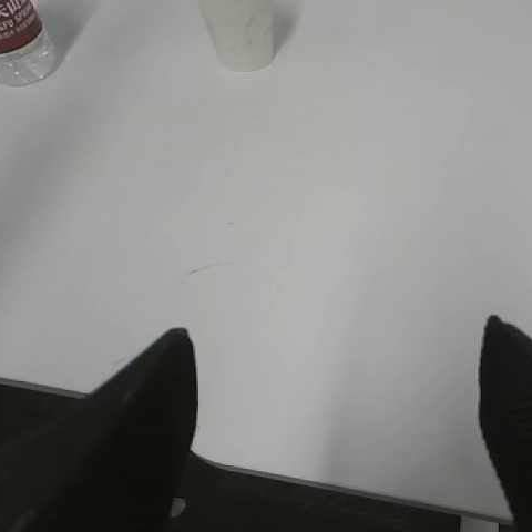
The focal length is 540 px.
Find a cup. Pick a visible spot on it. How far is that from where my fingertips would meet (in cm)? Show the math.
Where the fingertips would meet: at (337, 360), depth ≈ 12.1 cm
Cup: at (241, 33), depth ≈ 47.3 cm
Forward = object depth − fingertip depth = 47.3 − 12.1 = 35.2 cm
Right of the fingertips ≈ -8.7 cm
Down from the fingertips ≈ -20.9 cm
Straight-line distance = √(forward² + right² + down²) = √(35.2² + (-8.7)² + (-20.9)²) = 41.9 cm
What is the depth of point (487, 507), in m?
0.297
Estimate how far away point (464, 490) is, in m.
0.302
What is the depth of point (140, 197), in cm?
42.0
